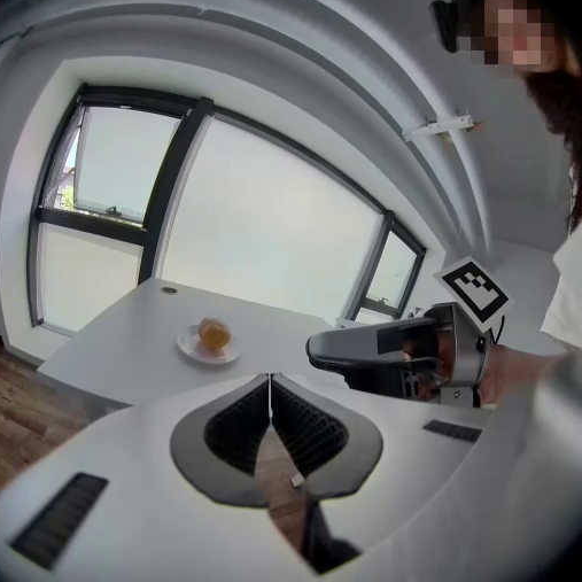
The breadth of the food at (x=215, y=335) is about 7.0 centimeters.
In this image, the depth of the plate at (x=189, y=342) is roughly 35.4 centimeters.
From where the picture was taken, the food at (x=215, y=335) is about 34.6 centimeters away.
